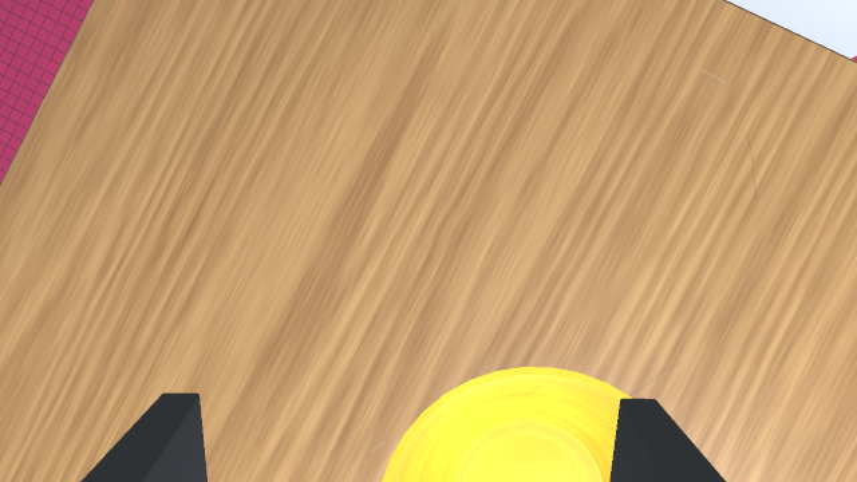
Are my finger tips less than 90 mm off from point (547, 115)?
No.
What's the horizontal offset of point (284, 467) from the tool tip in this view (millimetres)?
left: 62
Is point (303, 176) less than 90 mm away from the gripper tips or not?
No.
How far in the gripper's pointing direction does point (284, 467) lie beyond the fingertips (millimetres)? Digits only.
144
Point (284, 467): does the gripper go up or down in its camera picture to point straight at it?
down
